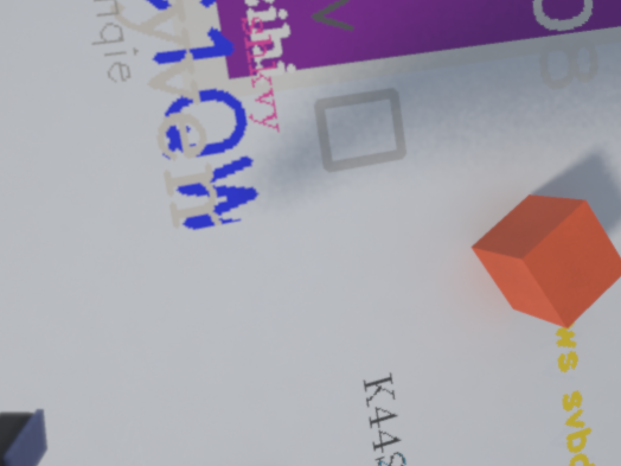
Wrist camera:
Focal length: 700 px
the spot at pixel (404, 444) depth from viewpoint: 225 millimeters
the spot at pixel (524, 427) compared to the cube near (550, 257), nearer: the cube near (550, 257)
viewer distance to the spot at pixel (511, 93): 223 millimeters
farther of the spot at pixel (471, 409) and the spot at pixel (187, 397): the spot at pixel (471, 409)
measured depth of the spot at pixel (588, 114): 234 millimeters
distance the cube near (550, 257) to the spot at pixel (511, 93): 56 millimeters
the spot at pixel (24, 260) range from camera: 182 millimeters
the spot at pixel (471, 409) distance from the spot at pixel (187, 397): 94 millimeters
